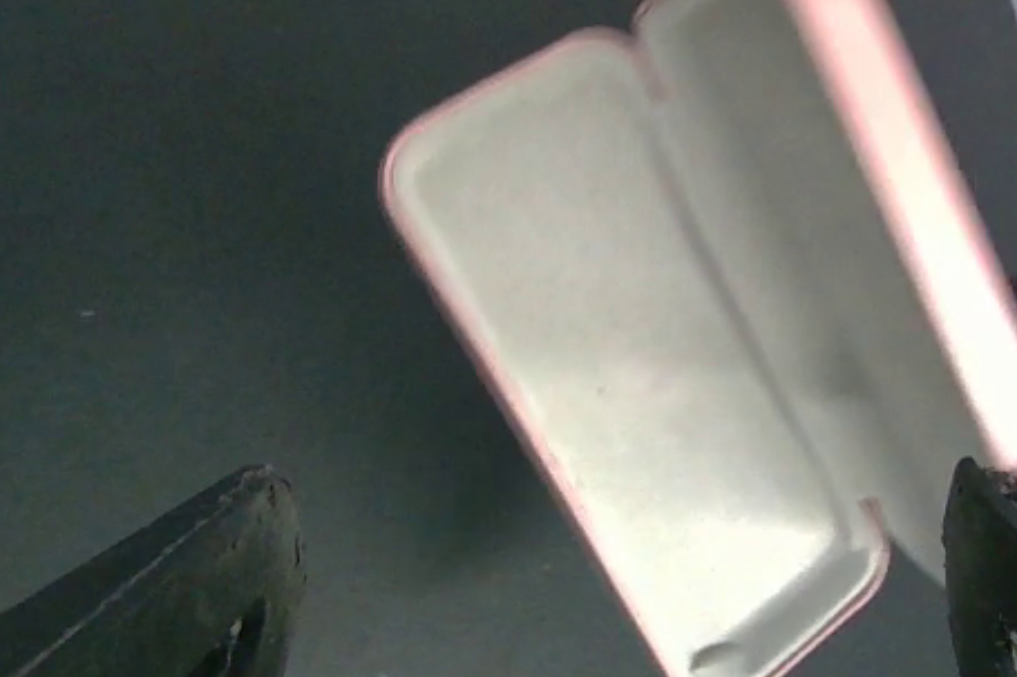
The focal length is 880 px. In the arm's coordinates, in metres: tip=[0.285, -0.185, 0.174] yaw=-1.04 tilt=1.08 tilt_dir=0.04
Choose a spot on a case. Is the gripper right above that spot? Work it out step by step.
Case: pixel (656, 289)
Where the gripper would land: (173, 566)
Gap right in the picture ≈ 0.073 m
Gap up in the picture ≈ 0.066 m
Picture right, in the arm's axes = (cos(yaw), sin(yaw)) = (cos(-1.04), sin(-1.04)) = (0.506, -0.862)
Picture up, in the arm's axes = (-sin(yaw), cos(yaw)) = (0.862, 0.506)
Move = gap right * picture right + gap up * picture up = 0.073 * (0.506, -0.862) + 0.066 * (0.862, 0.506) = (0.094, -0.030) m
New position = tip + move = (0.285, -0.185) + (0.094, -0.030) = (0.379, -0.215) m
Distance to move = sqrt(0.094^2 + (-0.030)^2) = 0.099 m
Lined up (within 0.02 m)? 0.099 >= 0.02, so no
